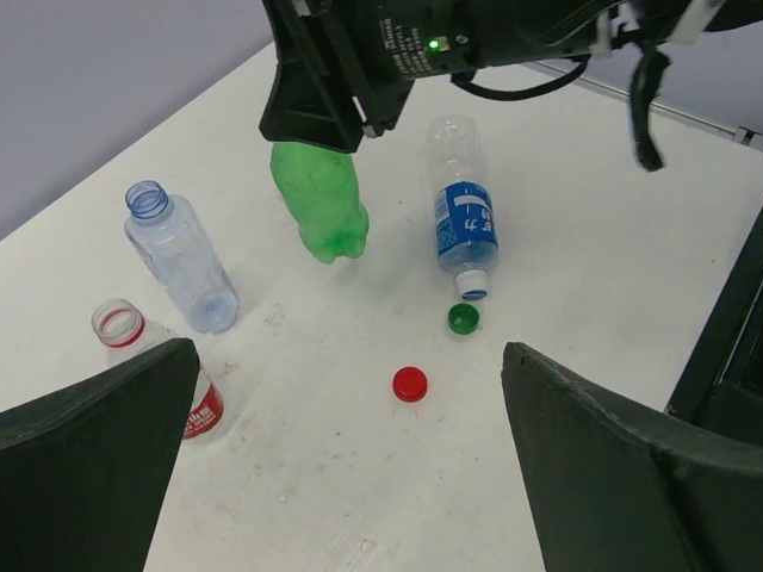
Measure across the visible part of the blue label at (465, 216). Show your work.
Physical span ≈ 5.6 cm
Edges: (437, 221), (492, 212)
Apparent span = √((492 - 437)² + (221 - 212)²) = 56 px
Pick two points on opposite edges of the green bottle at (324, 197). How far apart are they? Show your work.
Physical span ≈ 5.6 cm
Edges: (288, 208), (358, 188)
Apparent span = √((358 - 288)² + (208 - 188)²) = 73 px
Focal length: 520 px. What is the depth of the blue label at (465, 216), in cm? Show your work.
Depth = focal length · physical span / apparent span = 520 · 5.6 / 56 = 52.0 cm
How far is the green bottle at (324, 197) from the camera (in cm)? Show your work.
Depth = focal length · physical span / apparent span = 520 · 5.6 / 73 = 39.9 cm
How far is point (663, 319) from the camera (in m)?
0.51
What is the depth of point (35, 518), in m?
0.08
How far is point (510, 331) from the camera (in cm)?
50.8
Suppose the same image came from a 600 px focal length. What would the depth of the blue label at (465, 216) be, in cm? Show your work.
Depth = focal length · physical span / apparent span = 600 · 5.6 / 56 = 60.0 cm
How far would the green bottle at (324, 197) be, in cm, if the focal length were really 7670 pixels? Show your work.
Depth = focal length · physical span / apparent span = 7670 · 5.6 / 73 = 588.4 cm
